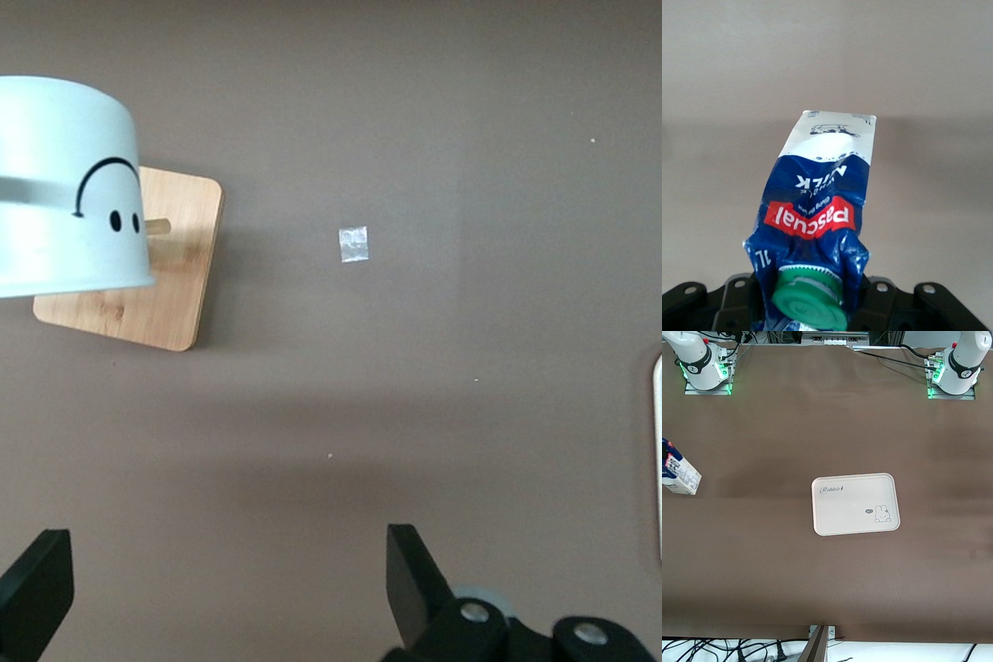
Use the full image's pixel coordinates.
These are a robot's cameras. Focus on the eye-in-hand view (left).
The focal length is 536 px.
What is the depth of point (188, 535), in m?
0.51
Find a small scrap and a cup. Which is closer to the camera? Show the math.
Small scrap: at (354, 244), depth ≈ 47.8 cm
Cup: at (43, 186), depth ≈ 21.3 cm
Compare the depths: 21.3 < 47.8
Answer: cup
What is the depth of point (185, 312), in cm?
48.9
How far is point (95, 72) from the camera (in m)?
0.50
